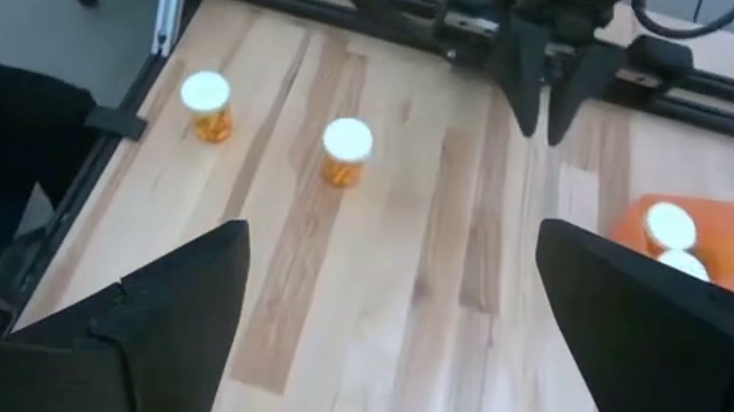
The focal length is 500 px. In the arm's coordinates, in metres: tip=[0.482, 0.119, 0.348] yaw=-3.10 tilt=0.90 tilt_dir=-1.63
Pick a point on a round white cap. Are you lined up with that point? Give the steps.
Round white cap: pixel (206, 92)
Spot straight below the gripper: (306, 391)
Offset right in the picture: about -0.110 m
Offset up in the picture: about 0.249 m
Picture right, in the arm's axes = (cos(yaw), sin(yaw)) = (cos(-3.10), sin(-3.10)) = (-0.999, -0.042)
Picture up, in the arm's axes = (-sin(yaw), cos(yaw)) = (0.042, -0.999)
Move = offset right * picture right + offset up * picture up = -0.110 * (-0.999, -0.042) + 0.249 * (0.042, -0.999) = (0.120, -0.244) m
Goal = tip + move = (0.482, 0.119) + (0.120, -0.244) = (0.602, -0.125) m
Length of the move = sqrt(0.120^2 + (-0.244)^2) = 0.272 m
Lined up (within 0.02 m)? 0.272 >= 0.02, so no
